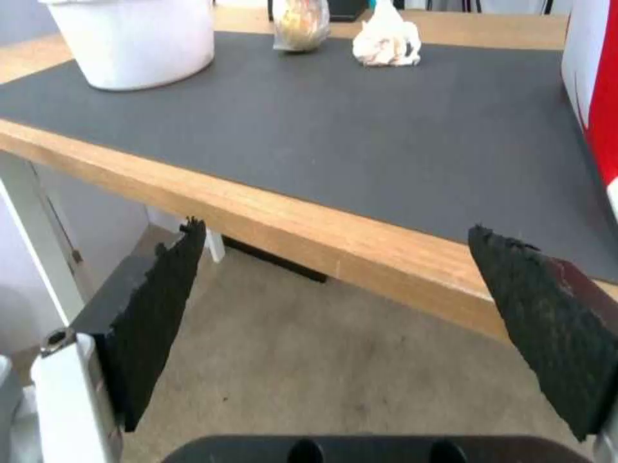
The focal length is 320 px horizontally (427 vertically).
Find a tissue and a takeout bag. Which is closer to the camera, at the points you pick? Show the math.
Tissue: pixel (385, 42), depth ~ 44.0 cm
Takeout bag: pixel (592, 96), depth ~ 20.3 cm
Compare the depths: 20.3 < 44.0
Closer to the camera: takeout bag
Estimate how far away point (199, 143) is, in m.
0.322
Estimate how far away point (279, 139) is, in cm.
31.7
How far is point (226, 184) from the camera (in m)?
0.271
